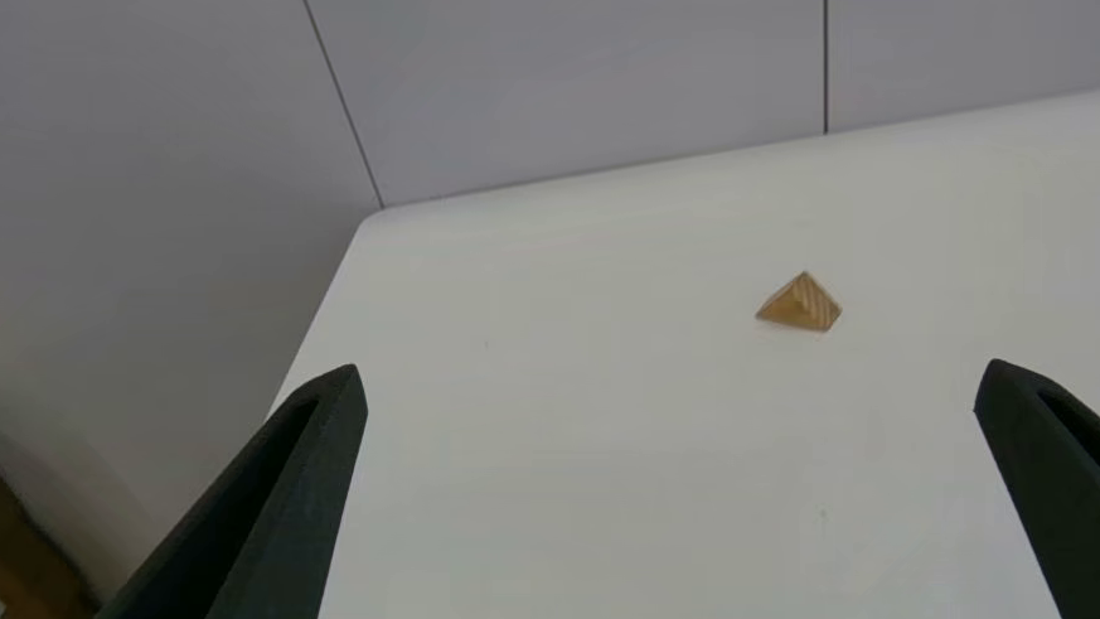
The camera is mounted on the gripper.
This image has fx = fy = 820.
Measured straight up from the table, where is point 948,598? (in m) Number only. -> 0.000
